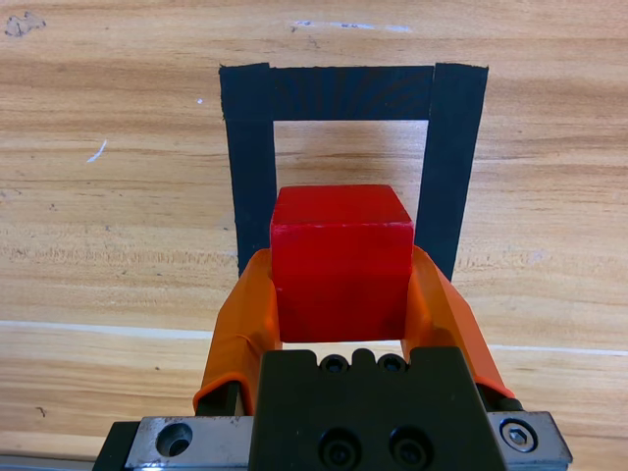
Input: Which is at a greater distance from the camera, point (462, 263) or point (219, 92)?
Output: point (462, 263)
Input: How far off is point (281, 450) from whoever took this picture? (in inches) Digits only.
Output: 2.4
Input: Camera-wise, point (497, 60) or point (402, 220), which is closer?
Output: point (402, 220)
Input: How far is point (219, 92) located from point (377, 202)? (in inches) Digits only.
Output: 3.3
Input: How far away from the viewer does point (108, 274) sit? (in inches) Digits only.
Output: 7.7
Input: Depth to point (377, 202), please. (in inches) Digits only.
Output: 4.7
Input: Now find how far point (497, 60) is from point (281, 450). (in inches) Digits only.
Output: 5.8
